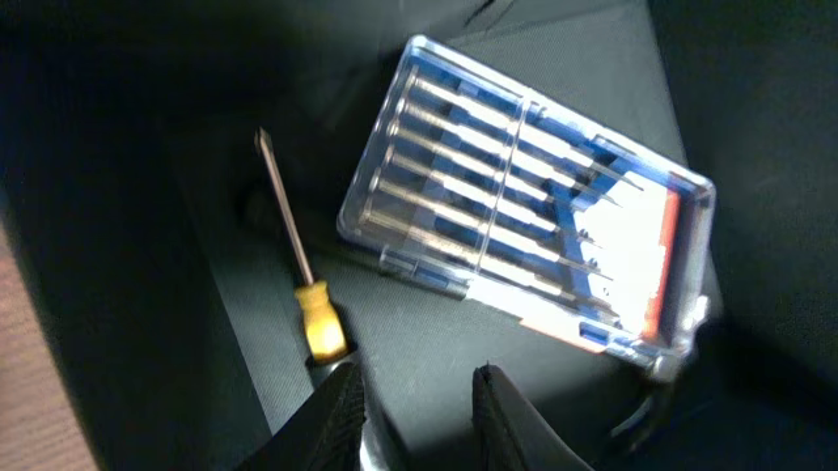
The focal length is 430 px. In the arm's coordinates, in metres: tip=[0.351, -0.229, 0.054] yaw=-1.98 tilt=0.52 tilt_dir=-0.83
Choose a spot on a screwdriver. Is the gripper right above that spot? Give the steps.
Screwdriver: at (324, 331)
Where the gripper would land: (381, 330)
Offset right in the image ≈ -0.021 m
Offset up in the image ≈ 0.004 m
Image right, in the arm's axes = (cos(yaw), sin(yaw)) = (cos(-1.98), sin(-1.98)) = (-0.398, -0.917)
Image up, in the arm's axes = (-sin(yaw), cos(yaw)) = (0.917, -0.398)
Move = offset right × image right + offset up × image up = -0.021 × (-0.398, -0.917) + 0.004 × (0.917, -0.398) = (0.012, 0.018) m
New position = tip + move = (0.351, -0.229) + (0.012, 0.018) = (0.363, -0.211) m
Distance to move = √(0.012² + 0.018²) = 0.022 m
Lined up (within 0.02 m)? 0.022 ≥ 0.02, so no
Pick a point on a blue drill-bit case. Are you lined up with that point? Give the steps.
Blue drill-bit case: at (513, 207)
Where the gripper would land: (381, 330)
Offset right in the image ≈ 0.042 m
Offset up in the image ≈ 0.044 m
Image right, in the arm's axes = (cos(yaw), sin(yaw)) = (cos(-1.98), sin(-1.98)) = (-0.398, -0.917)
Image up, in the arm's axes = (-sin(yaw), cos(yaw)) = (0.917, -0.398)
Move = offset right × image right + offset up × image up = 0.042 × (-0.398, -0.917) + 0.044 × (0.917, -0.398) = (0.024, -0.056) m
New position = tip + move = (0.351, -0.229) + (0.024, -0.056) = (0.375, -0.285) m
Distance to move = √(0.024² + (-0.056)²) = 0.061 m
Lined up (within 0.02 m)? 0.061 ≥ 0.02, so no
